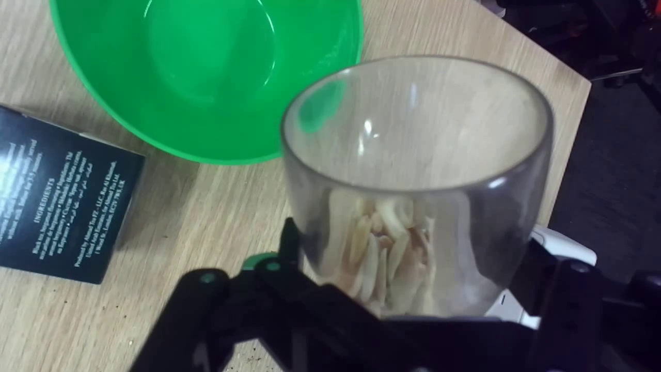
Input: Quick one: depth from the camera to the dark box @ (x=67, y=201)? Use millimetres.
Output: 183 mm
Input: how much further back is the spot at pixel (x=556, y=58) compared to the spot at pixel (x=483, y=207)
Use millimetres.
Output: 295 mm
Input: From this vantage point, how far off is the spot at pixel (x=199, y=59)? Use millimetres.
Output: 255 mm
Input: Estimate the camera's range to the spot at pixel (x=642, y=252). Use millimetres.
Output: 1880 mm
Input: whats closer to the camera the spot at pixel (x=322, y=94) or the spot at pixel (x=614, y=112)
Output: The spot at pixel (x=322, y=94)
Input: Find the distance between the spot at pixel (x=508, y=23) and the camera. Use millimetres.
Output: 391 mm
